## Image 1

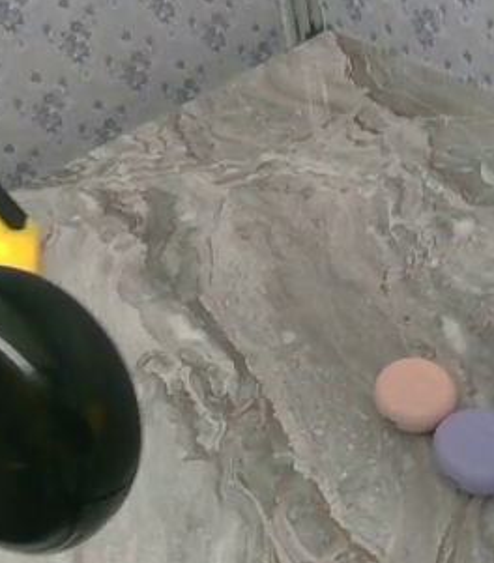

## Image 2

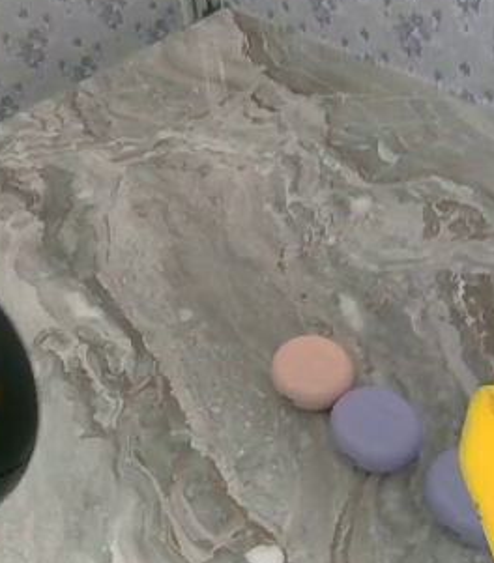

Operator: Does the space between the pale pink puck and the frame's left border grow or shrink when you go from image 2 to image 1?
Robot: grow
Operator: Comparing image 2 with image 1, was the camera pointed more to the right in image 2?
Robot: yes
